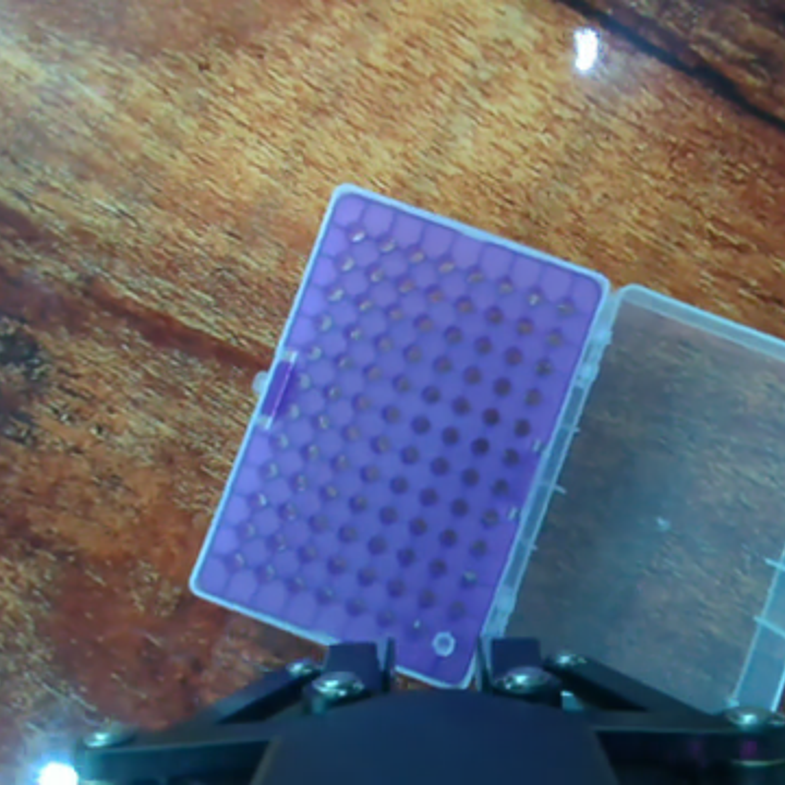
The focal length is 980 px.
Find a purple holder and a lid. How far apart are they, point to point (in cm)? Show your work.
Purple holder: at (363, 544), depth ≈ 27.4 cm
Lid: at (683, 570), depth ≈ 31.2 cm
Difference across the image ≈ 9.9 cm
Depth difference = 31.2 − 27.4 = 3.8 cm
Total distance = √(difference across the image² + depth difference²) = √(9.9² + 3.8²) = 10.6 cm
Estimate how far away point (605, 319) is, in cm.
31.5
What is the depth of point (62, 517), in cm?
32.3
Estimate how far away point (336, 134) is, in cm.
32.4
